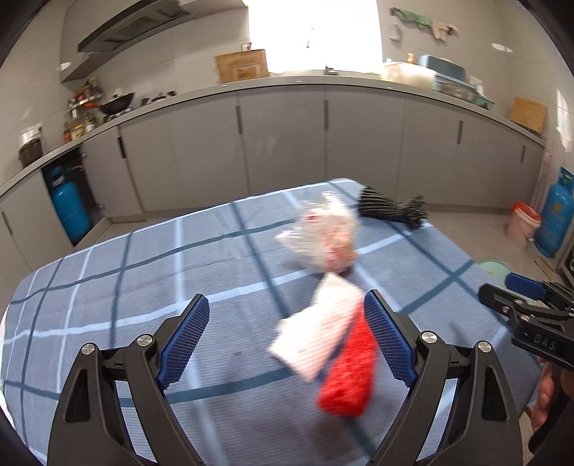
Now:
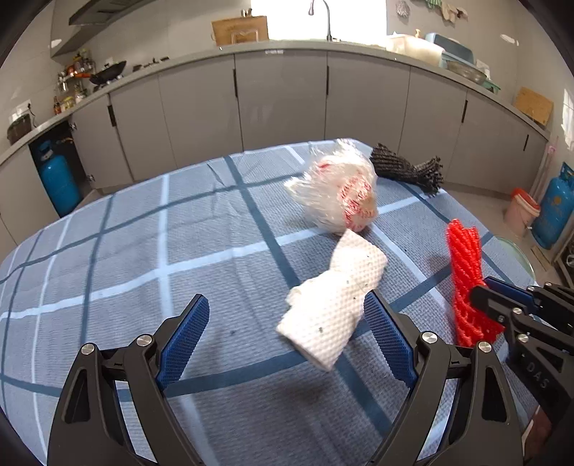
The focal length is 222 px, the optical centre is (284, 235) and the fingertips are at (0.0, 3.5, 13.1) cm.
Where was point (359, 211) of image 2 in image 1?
[340, 256]
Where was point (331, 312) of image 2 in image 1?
[311, 338]
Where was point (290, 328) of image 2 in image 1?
[278, 349]
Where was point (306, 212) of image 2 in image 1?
[297, 257]
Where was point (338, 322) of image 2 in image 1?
[317, 345]
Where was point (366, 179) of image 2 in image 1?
[346, 228]
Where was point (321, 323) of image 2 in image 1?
[303, 346]
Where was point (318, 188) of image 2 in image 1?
[306, 237]
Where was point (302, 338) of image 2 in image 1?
[288, 356]
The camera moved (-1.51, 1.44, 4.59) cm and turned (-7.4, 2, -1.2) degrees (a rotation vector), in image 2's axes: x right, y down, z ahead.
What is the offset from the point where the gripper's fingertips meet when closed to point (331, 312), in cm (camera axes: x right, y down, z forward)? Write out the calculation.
Same point in image 1: (311, 338)
Lens distortion: small
Without the rotation = (311, 338) rotated by (7.4, -2, 1.2) degrees = (300, 305)
Shift in x = 300 - 331 = -31 px
Pixels from centre = 300 - 284 = 16 px
Depth = (focal length * move right - pixels from centre * move ahead) / shift = (222 * (-1.51) - 16 * 4.59) / (-31) = (-335.22 - 73.44) / (-31) = -408.66 / (-31) = 13.2 cm
Right of the camera: about 3.0 cm
Down from the camera: about 4.9 cm
From the fingertips = (right, down, depth) - fingertips = (3.0, 4.9, 13.2) - (0.0, 3.5, 13.1) = (3.0, 1.4, 0.1) cm
Is that point where the fingertips would close? maybe
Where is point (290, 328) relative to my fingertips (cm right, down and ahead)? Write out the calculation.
Same point in image 1: (278, 349)
Lens distortion: small
Without the rotation = (278, 349) rotated by (7.4, -2, 1.2) degrees = (269, 315)
Shift in x = 269 - 290 = -21 px
Pixels from centre = 269 - 284 = -15 px
Depth = (focal length * move right - pixels from centre * move ahead) / shift = (222 * (-1.51) - (-15) * 4.59) / (-21) = (-335.22 - (-68.85)) / (-21) = -266.37 / (-21) = 12.7 cm
Right of the camera: about 0.4 cm
Down from the camera: about 5.7 cm
From the fingertips = (right, down, depth) - fingertips = (0.4, 5.7, 12.7) - (0.0, 3.5, 13.1) = (0.4, 2.2, -0.4) cm
Is that point where the fingertips would close? no
